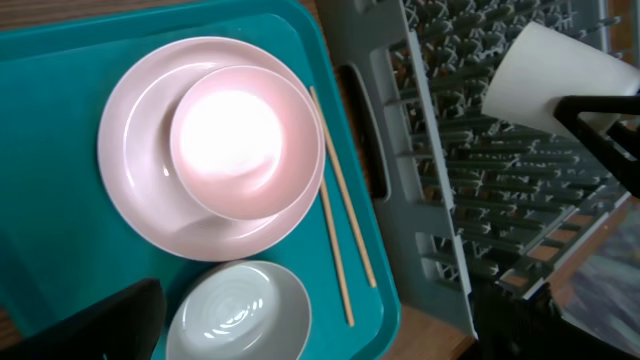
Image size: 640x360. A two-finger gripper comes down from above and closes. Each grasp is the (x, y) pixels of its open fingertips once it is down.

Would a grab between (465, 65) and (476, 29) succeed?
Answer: Yes

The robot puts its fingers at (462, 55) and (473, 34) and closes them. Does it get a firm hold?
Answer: Yes

